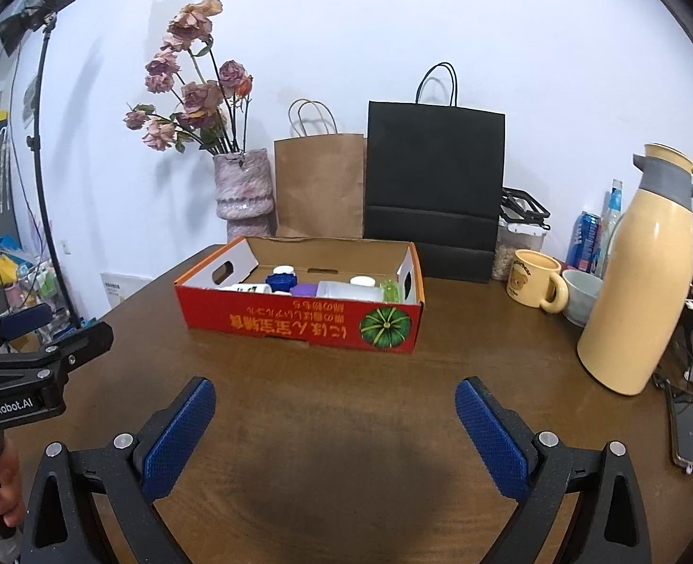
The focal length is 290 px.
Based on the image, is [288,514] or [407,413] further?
[407,413]

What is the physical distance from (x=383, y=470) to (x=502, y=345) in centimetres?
24.2

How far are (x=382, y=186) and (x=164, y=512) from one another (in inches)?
21.52

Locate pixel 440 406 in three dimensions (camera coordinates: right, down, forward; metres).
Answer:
(0.095, 0.124, 0.263)

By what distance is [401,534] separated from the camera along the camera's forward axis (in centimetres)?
14.7

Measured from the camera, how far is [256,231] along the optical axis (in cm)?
61.6

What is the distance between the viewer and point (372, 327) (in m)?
0.328

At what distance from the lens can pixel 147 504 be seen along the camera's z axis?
0.038 meters

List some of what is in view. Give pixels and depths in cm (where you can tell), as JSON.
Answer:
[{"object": "red cardboard box", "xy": [293, 324], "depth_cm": 34.2}, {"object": "yellow mug", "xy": [532, 278], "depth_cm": 42.1}, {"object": "purple lid", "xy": [305, 289]}, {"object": "blue cap", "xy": [281, 281], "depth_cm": 46.2}, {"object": "cream thermos jug", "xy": [639, 284]}]

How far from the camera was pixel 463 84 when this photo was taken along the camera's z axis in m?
0.470

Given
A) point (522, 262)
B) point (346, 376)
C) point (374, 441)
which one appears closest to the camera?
point (374, 441)

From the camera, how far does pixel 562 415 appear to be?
227mm

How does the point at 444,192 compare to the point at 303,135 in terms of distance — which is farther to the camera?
the point at 303,135

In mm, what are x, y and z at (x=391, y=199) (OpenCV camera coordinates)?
(82, -148, 509)

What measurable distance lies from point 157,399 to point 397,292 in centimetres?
34.8

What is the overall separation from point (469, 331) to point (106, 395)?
48.4cm

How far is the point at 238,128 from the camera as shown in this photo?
0.606 m

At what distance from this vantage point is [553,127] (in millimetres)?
453
